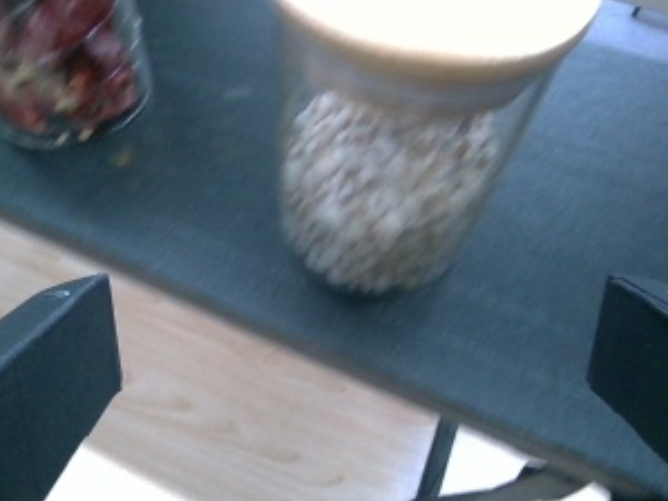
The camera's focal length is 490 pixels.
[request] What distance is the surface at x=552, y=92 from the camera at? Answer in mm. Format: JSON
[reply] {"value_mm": 213}
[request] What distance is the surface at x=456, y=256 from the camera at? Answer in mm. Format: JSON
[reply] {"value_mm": 158}
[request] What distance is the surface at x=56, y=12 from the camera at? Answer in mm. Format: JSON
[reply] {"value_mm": 144}
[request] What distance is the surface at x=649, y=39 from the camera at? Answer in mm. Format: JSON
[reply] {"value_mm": 1750}
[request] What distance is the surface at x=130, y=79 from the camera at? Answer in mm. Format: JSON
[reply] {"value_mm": 178}
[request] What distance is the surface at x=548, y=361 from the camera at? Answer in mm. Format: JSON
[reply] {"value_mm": 142}
